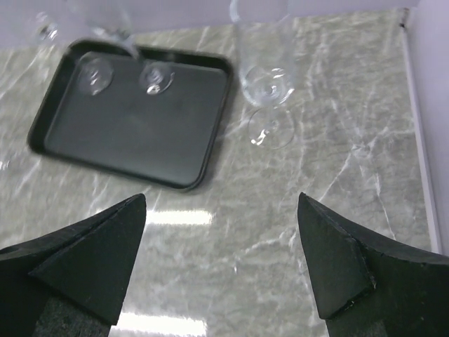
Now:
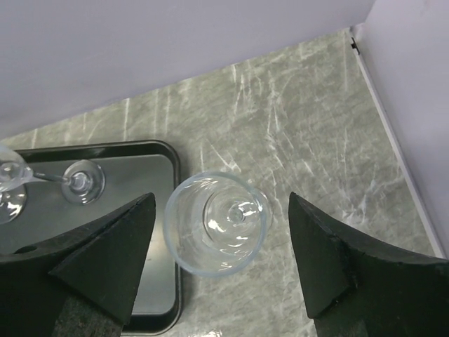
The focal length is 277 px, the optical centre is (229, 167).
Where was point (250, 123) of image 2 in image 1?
[296, 63]
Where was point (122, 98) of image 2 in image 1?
[204, 25]
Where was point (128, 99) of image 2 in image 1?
[207, 26]
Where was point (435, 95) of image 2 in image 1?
out of view
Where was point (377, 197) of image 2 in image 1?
[386, 141]
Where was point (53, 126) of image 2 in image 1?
[146, 34]
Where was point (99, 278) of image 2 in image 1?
on the gripper
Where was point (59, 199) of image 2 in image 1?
[135, 85]
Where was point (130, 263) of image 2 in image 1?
on the gripper
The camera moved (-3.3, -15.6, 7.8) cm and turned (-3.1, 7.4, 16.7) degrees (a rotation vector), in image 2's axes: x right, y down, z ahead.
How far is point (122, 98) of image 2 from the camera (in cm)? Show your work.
In image 1: (204, 25)
Lens distortion: small
Without the rotation = (204, 25) rotated by (3.1, -7.4, -16.7) degrees = (122, 20)
Shift in y = 20 - 98 = -78 px
Pixels from centre = 20 - 167 = -147 px
Depth = (focal length * move down - pixels from centre * move ahead) / shift = (277 * (-15.6) - (-147) * 7.8) / (-78) = (-4321.2 - (-1146.6)) / (-78) = -3174.6 / (-78) = 40.7 cm
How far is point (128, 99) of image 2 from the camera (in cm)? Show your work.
In image 1: (207, 26)
Lens distortion: small
Without the rotation = (207, 26) rotated by (3.1, -7.4, -16.7) degrees = (125, 21)
Shift in y = 21 - 99 = -78 px
Pixels from centre = 21 - 167 = -146 px
Depth = (focal length * move down - pixels from centre * move ahead) / shift = (277 * (-15.6) - (-146) * 7.8) / (-78) = (-4321.2 - (-1138.8)) / (-78) = -3182.4 / (-78) = 40.8 cm
